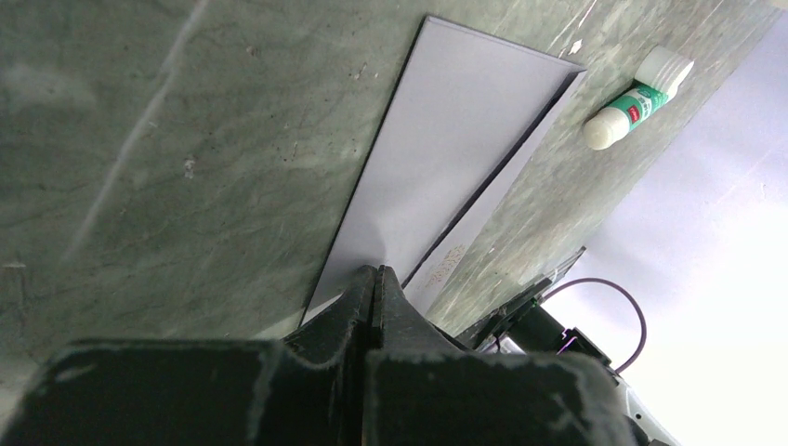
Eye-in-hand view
I'm about to grab the white cap at [665, 67]. How wide is it? Reply in plain English.
Around 0.9 inches, I'd say.

What is the distance between the camera and the white cap at [665, 67]? Reply in plain English.
That's 8.5 inches.

